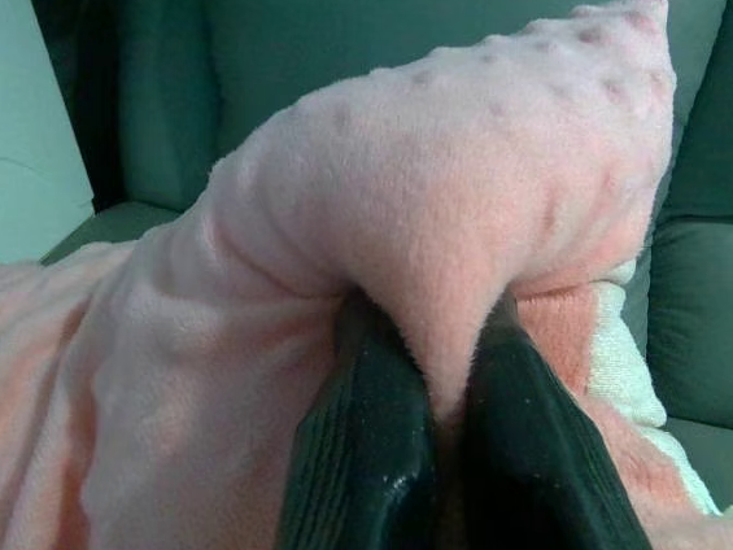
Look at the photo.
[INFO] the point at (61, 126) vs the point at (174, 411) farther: point at (61, 126)
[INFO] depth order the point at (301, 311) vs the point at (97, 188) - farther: point at (97, 188)
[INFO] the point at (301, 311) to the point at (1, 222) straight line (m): 0.550
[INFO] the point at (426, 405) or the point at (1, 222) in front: point at (426, 405)
